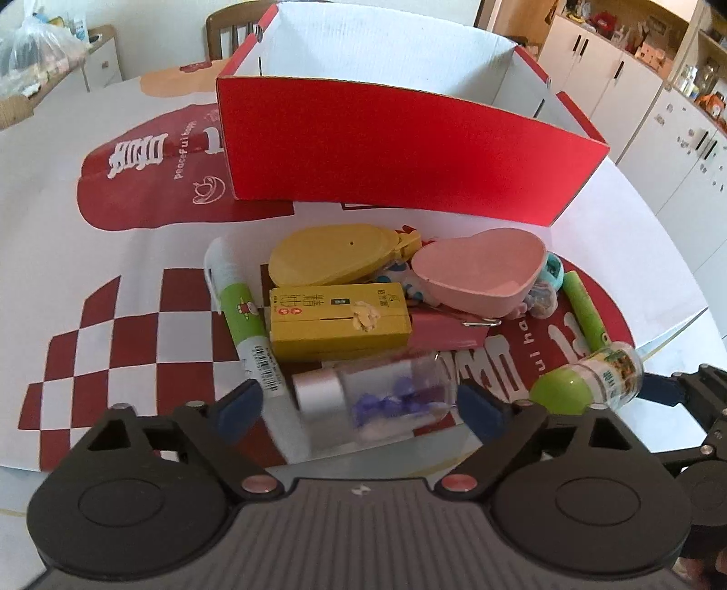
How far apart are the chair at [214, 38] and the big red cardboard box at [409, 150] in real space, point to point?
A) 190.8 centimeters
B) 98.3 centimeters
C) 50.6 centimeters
B
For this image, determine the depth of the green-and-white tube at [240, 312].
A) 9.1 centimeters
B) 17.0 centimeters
B
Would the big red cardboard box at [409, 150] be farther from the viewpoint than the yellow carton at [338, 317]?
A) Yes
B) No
A
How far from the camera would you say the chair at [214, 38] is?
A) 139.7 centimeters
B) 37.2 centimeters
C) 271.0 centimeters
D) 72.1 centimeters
D
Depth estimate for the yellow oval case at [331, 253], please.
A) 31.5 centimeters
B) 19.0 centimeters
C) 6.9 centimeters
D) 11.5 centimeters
B
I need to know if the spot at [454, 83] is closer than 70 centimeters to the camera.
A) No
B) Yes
B
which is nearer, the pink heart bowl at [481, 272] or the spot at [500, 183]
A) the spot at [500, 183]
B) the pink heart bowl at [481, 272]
B
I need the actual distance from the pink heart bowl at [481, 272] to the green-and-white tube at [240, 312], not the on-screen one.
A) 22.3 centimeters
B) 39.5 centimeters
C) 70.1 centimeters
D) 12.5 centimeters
D
